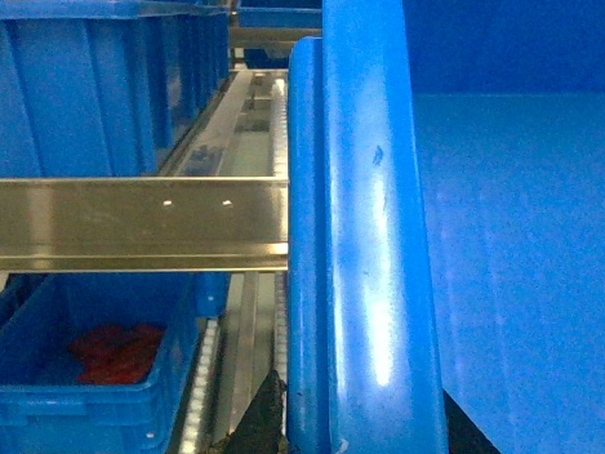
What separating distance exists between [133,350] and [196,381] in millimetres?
163

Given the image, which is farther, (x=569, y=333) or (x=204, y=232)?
(x=204, y=232)

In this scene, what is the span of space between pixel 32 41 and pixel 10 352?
754 mm

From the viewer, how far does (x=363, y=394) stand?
69mm

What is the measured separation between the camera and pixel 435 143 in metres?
0.275

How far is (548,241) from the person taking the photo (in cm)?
26.1

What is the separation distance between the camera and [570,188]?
0.272m

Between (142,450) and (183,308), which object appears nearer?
(142,450)

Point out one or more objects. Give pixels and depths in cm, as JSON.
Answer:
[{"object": "large blue bin", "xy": [47, 90], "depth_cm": 47.0}, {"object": "steel rail", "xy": [85, 223], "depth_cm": 49.7}]

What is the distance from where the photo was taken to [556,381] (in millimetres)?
227

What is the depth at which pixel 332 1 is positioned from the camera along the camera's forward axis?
101 mm

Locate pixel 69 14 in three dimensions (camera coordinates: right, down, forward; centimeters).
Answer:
(-19.3, -17.5, 44.7)

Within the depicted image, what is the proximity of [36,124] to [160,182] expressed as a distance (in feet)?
0.402

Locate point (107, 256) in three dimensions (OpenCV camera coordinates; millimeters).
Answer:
(-190, 29, 510)

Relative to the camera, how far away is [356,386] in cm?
6.9

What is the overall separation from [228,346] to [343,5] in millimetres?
1223

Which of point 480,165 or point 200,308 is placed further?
point 200,308

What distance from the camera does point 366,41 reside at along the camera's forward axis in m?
0.097
